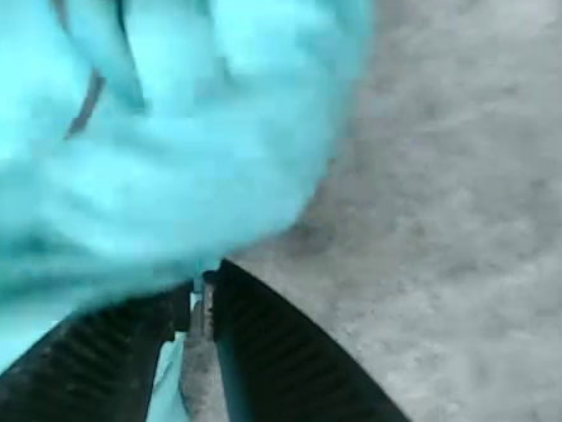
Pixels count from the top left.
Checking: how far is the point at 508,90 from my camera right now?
Approx. 14.2 centimeters
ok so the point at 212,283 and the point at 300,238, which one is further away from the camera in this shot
The point at 300,238
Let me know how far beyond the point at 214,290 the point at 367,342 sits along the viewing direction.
Approx. 4.8 centimeters
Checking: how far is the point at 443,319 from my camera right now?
Approx. 16.6 centimeters
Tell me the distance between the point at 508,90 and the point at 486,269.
Approx. 4.9 centimeters
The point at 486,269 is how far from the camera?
Approx. 16.2 centimeters
